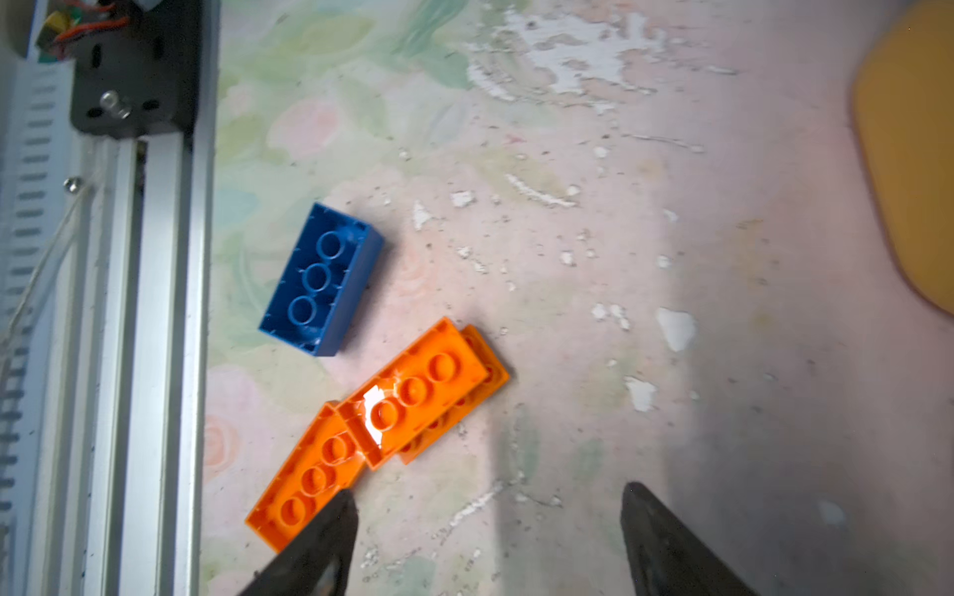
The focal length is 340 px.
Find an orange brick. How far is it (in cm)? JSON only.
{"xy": [498, 375], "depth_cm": 16.0}
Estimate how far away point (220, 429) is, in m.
0.178
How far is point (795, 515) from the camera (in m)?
0.153
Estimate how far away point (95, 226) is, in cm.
19.6
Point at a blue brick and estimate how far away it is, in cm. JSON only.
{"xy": [316, 296], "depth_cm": 16.5}
